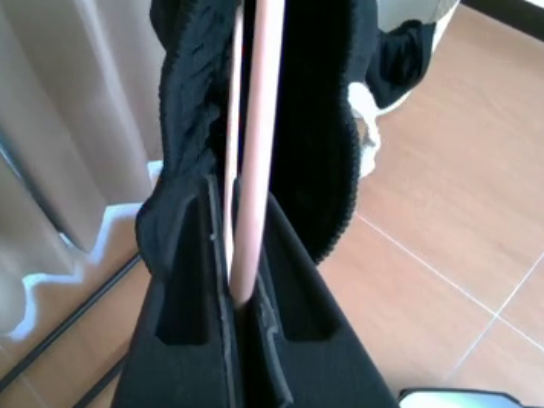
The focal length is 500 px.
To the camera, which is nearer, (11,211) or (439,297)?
(11,211)

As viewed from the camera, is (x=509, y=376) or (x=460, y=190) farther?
(x=460, y=190)

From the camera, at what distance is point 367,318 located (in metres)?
1.17

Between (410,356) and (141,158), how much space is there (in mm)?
747

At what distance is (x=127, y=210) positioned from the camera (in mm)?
1255

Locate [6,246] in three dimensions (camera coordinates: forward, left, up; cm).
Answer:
(98.7, 56.3, -9.1)

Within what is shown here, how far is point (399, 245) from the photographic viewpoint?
126.1 centimetres

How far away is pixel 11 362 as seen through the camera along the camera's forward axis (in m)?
1.06

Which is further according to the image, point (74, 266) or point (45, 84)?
point (74, 266)

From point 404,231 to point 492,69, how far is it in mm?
616

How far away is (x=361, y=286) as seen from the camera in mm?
1203

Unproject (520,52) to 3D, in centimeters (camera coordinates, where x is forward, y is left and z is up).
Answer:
(159.7, -70.8, 43.9)

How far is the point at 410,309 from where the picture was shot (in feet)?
3.88

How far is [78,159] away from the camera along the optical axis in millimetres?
1025

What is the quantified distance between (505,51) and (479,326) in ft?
2.83

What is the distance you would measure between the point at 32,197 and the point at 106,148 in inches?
7.69

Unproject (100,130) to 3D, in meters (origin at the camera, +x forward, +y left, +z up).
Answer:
(0.980, 0.350, 0.150)

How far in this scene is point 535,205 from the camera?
52.50 inches

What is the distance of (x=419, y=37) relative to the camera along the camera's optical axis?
1144 mm

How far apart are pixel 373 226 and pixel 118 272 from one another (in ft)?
2.08

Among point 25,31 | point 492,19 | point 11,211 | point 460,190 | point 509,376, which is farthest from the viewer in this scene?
point 492,19

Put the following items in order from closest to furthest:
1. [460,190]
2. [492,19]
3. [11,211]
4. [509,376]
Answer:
[11,211] < [509,376] < [460,190] < [492,19]

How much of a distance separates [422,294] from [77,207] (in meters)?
0.80
